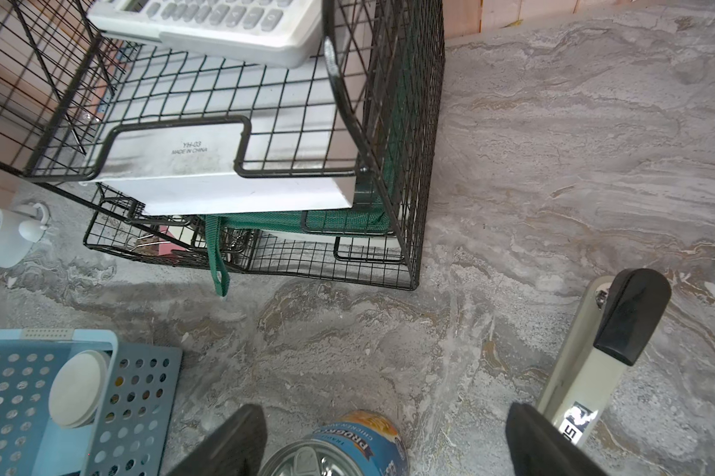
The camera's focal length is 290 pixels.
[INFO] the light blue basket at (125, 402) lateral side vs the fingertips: Left
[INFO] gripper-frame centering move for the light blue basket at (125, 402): Left by 26.3 centimeters / down by 16.3 centimeters
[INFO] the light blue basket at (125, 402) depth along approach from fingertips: 13.0 centimeters
